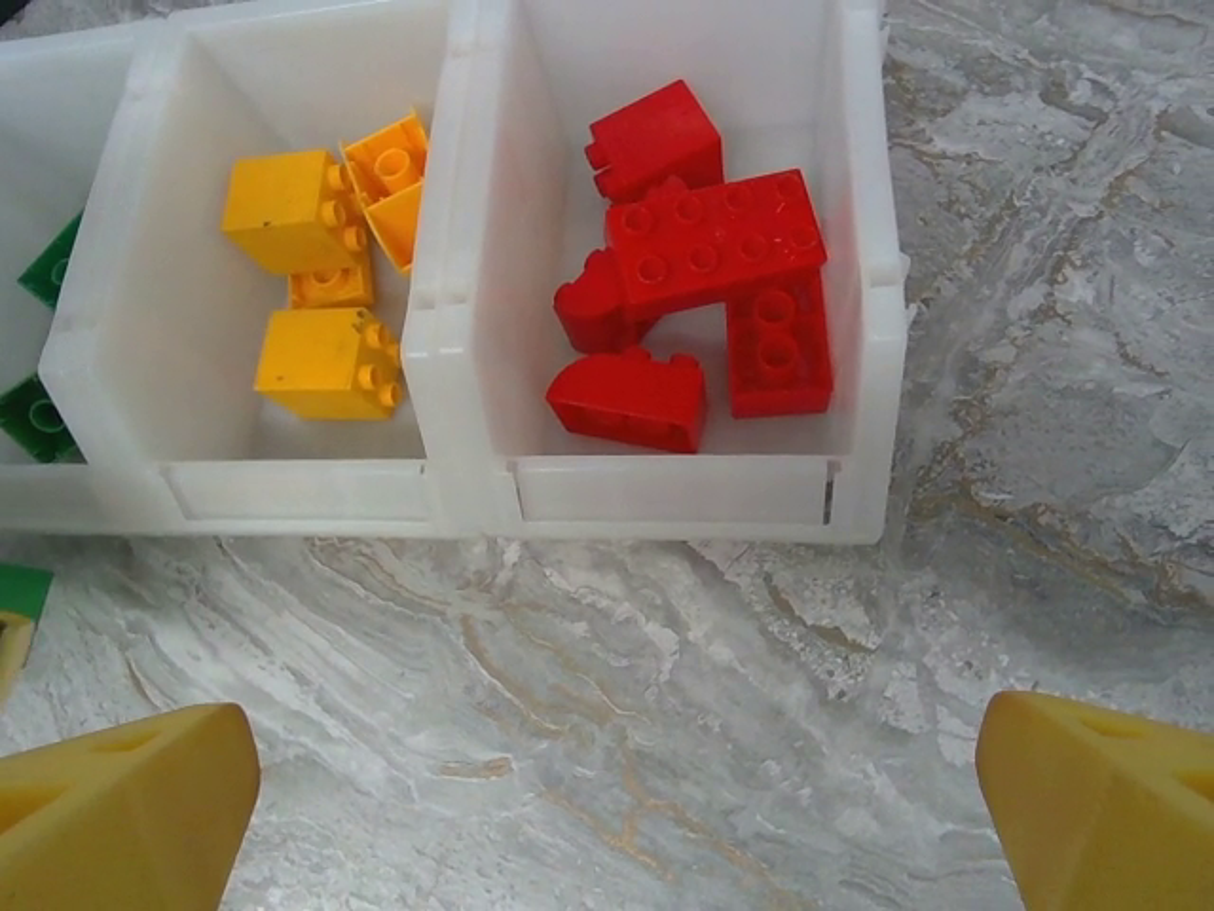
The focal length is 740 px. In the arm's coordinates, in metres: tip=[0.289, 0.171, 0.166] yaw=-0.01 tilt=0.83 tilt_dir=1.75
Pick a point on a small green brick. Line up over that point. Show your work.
Small green brick: at (23, 583)
Going straight down, the gripper lands at: (714, 736)
Gap right in the image ≈ -0.266 m
Gap up in the image ≈ 0.059 m
Image right, in the arm's axes = (cos(yaw), sin(yaw)) = (cos(-0.01), sin(-0.01)) = (1.000, -0.010)
Image up, in the arm's axes = (-sin(yaw), cos(yaw)) = (0.010, 1.000)
Move = gap right · image right + gap up · image up = -0.266 · (1.000, -0.010) + 0.059 · (0.010, 1.000) = (-0.265, 0.062) m
Target = tip + move = (0.289, 0.171) + (-0.265, 0.062) = (0.024, 0.233) m
Length of the move = √((-0.265)² + 0.062²) = 0.272 m
Lined up before the move (within 0.02 m)? 0.272 ≥ 0.02, so no
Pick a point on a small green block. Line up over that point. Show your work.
Small green block: at (40, 279)
Going straight down, the gripper lands at: (714, 736)
Gap right in the image ≈ -0.270 m
Gap up in the image ≈ 0.185 m
Image right, in the arm's axes = (cos(yaw), sin(yaw)) = (cos(-0.01), sin(-0.01)) = (1.000, -0.010)
Image up, in the arm's axes = (-sin(yaw), cos(yaw)) = (0.010, 1.000)
Move = gap right · image right + gap up · image up = -0.270 · (1.000, -0.010) + 0.185 · (0.010, 1.000) = (-0.268, 0.188) m
Target = tip + move = (0.289, 0.171) + (-0.268, 0.188) = (0.021, 0.359) m
Length of the move = √((-0.268)² + 0.188²) = 0.327 m
Lined up before the move (within 0.02 m)? 0.327 ≥ 0.02, so no
